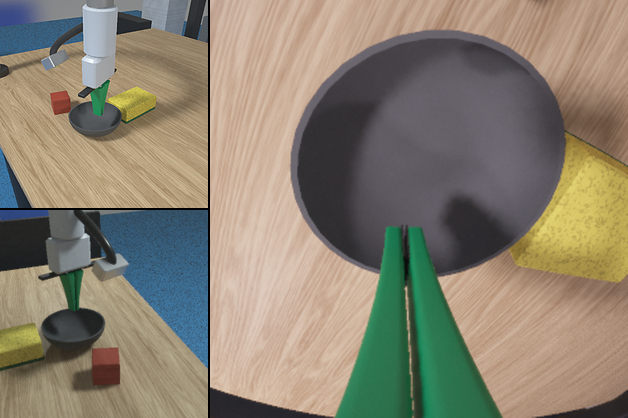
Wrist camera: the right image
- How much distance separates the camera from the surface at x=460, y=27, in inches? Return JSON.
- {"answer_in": 5.2}
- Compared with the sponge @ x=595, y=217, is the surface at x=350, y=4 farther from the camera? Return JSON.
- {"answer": false}
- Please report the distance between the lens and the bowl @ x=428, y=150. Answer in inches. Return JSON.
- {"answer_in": 6.4}
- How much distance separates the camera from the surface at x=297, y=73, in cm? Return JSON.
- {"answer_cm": 13.3}
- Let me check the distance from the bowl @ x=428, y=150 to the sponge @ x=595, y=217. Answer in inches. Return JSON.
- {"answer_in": 4.0}
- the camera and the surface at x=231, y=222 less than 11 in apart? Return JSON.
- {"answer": true}
